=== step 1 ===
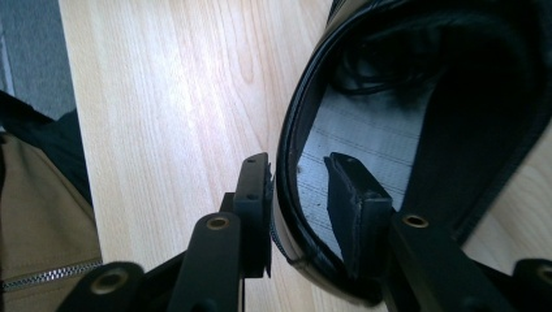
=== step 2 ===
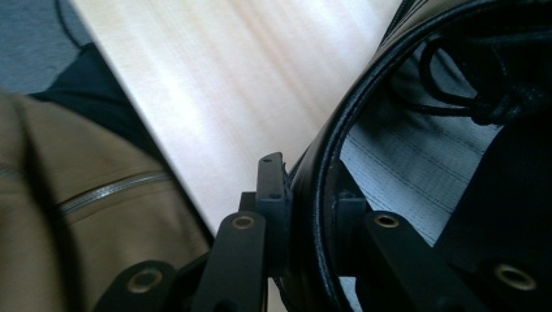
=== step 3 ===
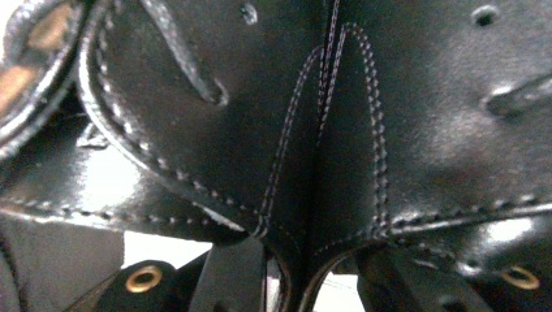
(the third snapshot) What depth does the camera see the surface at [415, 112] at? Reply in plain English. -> About 2.5in.
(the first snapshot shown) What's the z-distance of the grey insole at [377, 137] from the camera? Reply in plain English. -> The depth is 7.3in.
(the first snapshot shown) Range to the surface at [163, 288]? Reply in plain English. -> Approximately 2.4in.
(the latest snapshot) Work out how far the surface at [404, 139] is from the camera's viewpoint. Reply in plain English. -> It's 2.5in away.
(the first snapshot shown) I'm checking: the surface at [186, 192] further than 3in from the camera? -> Yes.
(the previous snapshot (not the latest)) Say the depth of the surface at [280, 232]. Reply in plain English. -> Approximately 3.0in.
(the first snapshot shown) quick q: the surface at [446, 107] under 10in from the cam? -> Yes.
